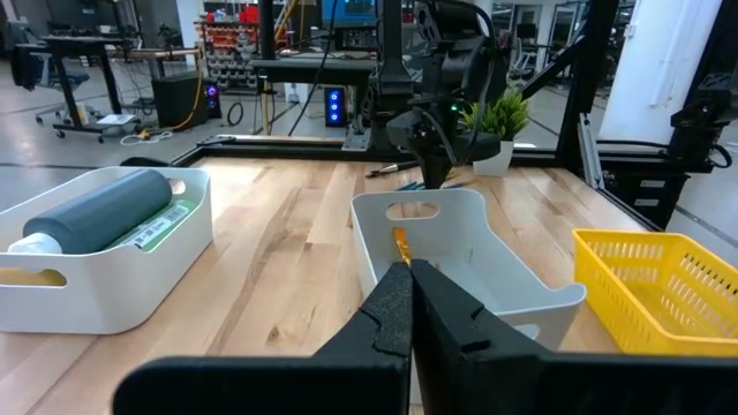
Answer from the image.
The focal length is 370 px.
What's the z-distance of point (231, 67) from the camera, in cm? Format: JSON
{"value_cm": 370.7}
What's the depth to point (438, 284), in cm? Format: JSON
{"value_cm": 8.6}
What depth does the camera see point (452, 382) at, in cm? Format: JSON
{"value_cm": 6.3}
